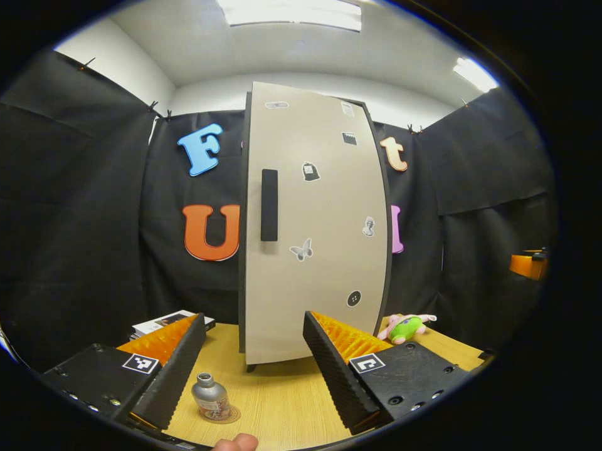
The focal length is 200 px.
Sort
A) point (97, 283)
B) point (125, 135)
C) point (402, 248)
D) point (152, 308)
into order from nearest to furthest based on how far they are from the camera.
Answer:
point (97, 283) < point (125, 135) < point (152, 308) < point (402, 248)

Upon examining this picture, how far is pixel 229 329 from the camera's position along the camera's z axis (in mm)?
711

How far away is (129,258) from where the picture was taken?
2.125 feet

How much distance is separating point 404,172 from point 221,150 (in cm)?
105.9

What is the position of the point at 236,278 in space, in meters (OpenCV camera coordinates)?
(-0.274, 0.263, 0.806)

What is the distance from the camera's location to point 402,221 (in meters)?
1.030

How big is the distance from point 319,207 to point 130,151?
936mm

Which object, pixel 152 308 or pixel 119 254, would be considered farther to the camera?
pixel 152 308

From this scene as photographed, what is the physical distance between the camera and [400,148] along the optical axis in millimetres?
1078

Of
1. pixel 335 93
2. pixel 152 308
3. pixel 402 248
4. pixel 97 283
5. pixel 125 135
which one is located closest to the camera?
pixel 97 283

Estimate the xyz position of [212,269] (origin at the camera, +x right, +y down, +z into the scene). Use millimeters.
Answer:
(-384, 224, 799)

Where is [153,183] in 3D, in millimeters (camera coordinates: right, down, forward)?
(-723, -250, 781)

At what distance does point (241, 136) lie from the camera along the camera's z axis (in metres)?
0.966

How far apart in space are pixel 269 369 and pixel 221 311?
0.432 m

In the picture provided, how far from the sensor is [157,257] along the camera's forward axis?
756mm

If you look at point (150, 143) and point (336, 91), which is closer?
point (150, 143)

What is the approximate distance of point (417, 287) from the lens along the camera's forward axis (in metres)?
1.021

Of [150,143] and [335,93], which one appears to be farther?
[335,93]

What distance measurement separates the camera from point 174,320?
503 mm

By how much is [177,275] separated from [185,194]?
45.3 centimetres

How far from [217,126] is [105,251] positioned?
0.949 m

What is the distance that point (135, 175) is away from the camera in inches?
27.14

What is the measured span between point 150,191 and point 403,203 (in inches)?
53.18
